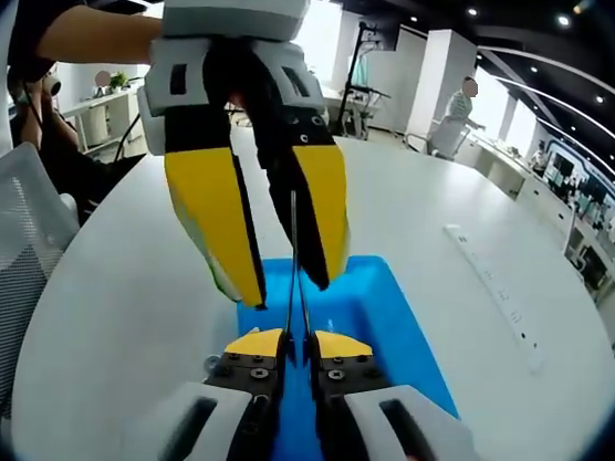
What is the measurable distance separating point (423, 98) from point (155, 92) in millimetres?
4550

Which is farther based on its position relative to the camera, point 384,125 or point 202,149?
point 384,125

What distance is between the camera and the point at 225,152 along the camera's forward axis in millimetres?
65

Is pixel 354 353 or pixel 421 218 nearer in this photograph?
pixel 354 353

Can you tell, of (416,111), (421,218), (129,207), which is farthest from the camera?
(416,111)

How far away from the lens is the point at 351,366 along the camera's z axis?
7.6cm

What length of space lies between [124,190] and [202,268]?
0.232 metres

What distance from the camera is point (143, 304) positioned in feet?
0.546

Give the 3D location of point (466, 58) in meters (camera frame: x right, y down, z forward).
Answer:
(2.845, -3.008, 2.532)

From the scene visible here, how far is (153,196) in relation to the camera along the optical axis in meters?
0.294

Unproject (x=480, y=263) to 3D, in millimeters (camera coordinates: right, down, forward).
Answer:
(279, 55, 299)

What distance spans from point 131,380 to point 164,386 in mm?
30

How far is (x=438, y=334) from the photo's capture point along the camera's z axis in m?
0.195

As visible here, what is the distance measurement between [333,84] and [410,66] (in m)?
1.603

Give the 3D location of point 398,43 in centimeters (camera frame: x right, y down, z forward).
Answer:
(173.1, -343.8, 305.0)

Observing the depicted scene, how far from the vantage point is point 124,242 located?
0.215 m

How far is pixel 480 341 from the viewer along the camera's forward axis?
18.8cm

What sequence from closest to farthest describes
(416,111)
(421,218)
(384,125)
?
(421,218) < (416,111) < (384,125)

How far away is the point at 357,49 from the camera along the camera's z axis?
1.361 metres

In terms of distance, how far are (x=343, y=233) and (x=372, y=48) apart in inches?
77.39

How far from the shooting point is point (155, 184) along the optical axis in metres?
0.320

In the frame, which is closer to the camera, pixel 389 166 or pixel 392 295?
pixel 392 295

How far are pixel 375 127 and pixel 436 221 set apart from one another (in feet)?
14.117
